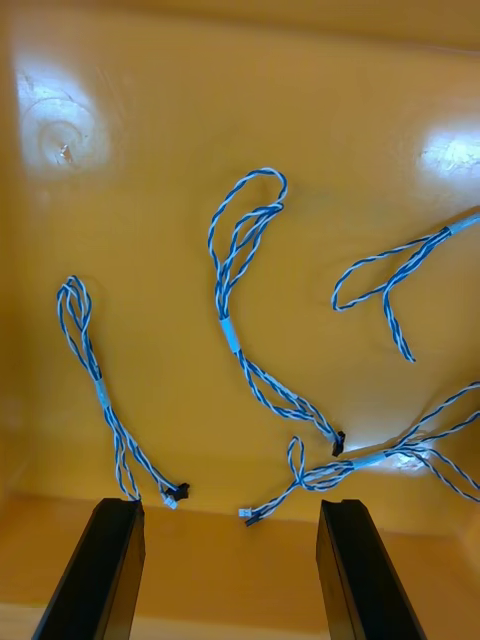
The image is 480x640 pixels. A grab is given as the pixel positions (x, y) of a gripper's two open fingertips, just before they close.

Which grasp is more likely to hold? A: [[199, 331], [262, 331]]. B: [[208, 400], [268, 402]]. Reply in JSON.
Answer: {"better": "A", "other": "slips"}

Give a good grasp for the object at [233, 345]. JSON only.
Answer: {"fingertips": [[193, 302], [255, 302]]}

